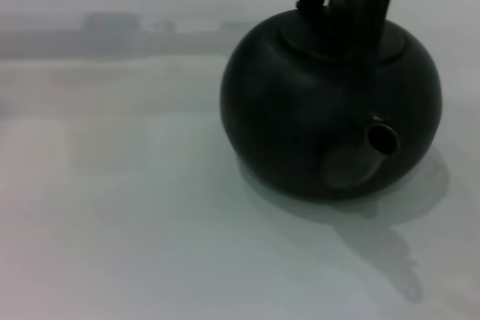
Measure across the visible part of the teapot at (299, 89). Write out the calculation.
Actual size ≈ 12.2 cm
Endpoints: (221, 89), (440, 89)
Size in pixels = 440 − 221 = 219 px
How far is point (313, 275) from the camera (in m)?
0.26
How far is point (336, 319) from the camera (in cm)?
24.1
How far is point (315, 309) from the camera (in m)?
0.24
